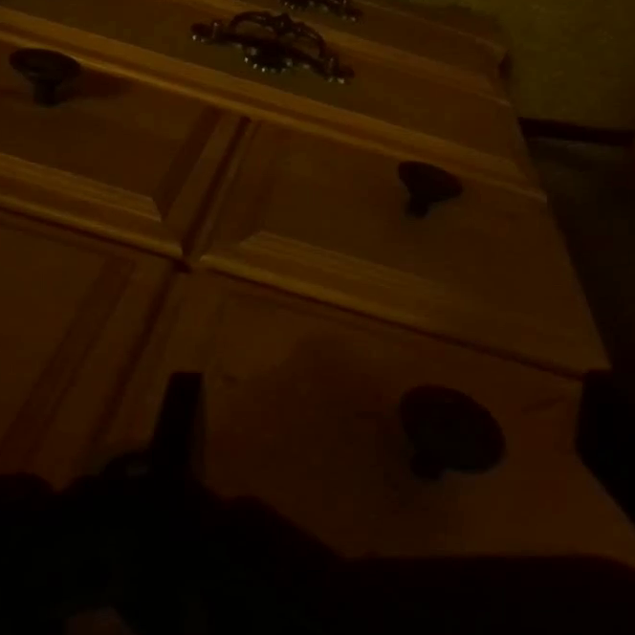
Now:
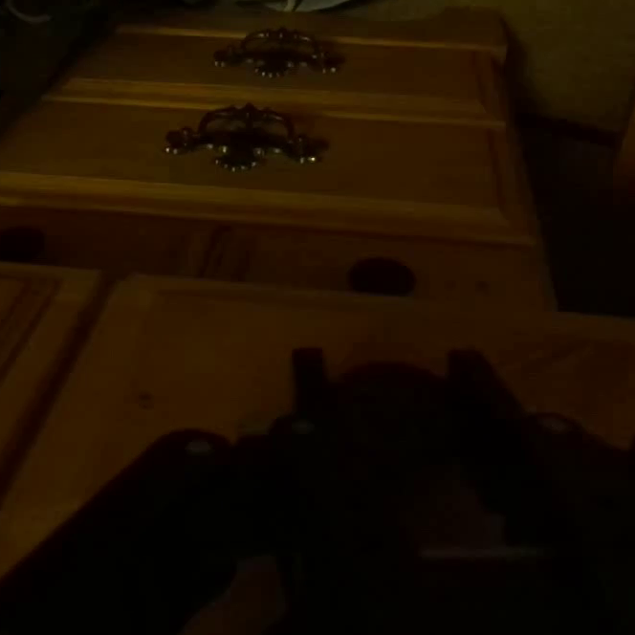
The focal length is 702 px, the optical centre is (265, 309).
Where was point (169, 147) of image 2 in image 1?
[196, 36]
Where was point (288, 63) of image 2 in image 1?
[310, 1]
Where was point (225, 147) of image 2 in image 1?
[254, 49]
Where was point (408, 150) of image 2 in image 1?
[430, 99]
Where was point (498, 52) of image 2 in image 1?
[499, 50]
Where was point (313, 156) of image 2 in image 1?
[341, 78]
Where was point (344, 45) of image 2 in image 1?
[360, 5]
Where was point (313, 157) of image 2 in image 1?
[341, 79]
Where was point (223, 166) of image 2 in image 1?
[252, 65]
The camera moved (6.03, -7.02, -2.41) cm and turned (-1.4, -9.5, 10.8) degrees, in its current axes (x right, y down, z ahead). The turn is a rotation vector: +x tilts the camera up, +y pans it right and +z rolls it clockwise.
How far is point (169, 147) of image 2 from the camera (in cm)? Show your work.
In image 1: (196, 36)
Lens distortion: small
Corrected for the turn = (196, 36) rotated by (1.4, 9.5, -10.8) degrees = (260, 25)
Shift in y = 25 − 147 = -122 px
Pixels from centre = 25 − 309 = -284 px
Depth = (focal length × move down − pixels from centre × move ahead) / shift = (702 × (-7.02) − (-284) × (-2.41)) / (-122) = (-4928.04 − 684.44) / (-122) = -5612.48 / (-122) = 46.0 cm
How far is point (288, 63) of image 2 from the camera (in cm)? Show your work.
In image 1: (310, 1)
Lens distortion: small
Corrected for the turn = (310, 1) rotated by (1.4, 9.5, -10.8) degrees = (367, -40)
Shift in y = -40 − 63 = -103 px
Pixels from centre = -40 − 309 = -349 px
Depth = (focal length × move down − pixels from centre × move ahead) / shift = (702 × (-7.02) − (-349) × (-2.41)) / (-103) = (-4928.04 − 841.09) / (-103) = -5769.13 / (-103) = 56.0 cm
